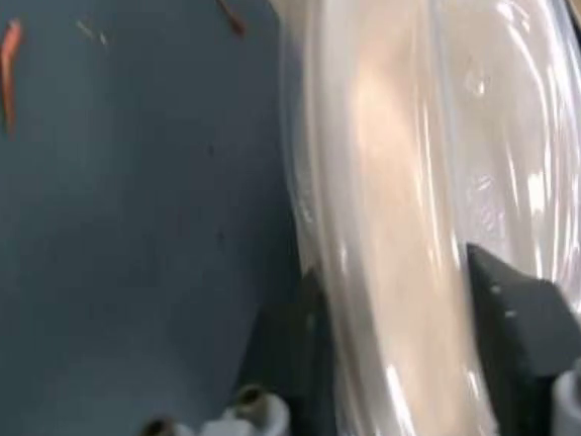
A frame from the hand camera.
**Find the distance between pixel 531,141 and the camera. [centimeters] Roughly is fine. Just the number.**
17

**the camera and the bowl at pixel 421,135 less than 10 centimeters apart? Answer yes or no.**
No

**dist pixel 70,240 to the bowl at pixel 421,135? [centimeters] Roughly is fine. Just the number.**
10

